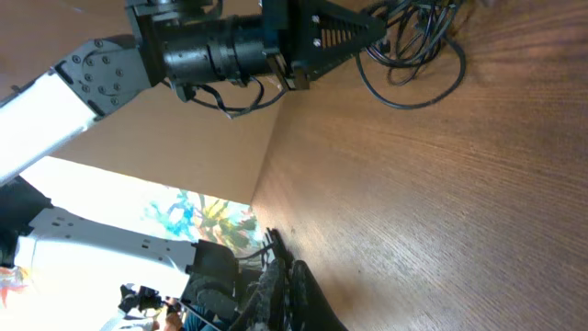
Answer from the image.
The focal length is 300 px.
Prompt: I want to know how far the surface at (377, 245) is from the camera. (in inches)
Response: That's 12.2 in.

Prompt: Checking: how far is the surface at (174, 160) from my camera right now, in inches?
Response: Estimated at 35.0 in.

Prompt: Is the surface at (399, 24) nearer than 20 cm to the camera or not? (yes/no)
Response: No.

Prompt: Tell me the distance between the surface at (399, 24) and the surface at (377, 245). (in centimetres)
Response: The distance is about 27.8 cm.

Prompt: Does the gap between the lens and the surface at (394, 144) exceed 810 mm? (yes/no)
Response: No.

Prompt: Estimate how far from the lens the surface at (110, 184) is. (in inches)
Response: Its depth is about 86.9 in.

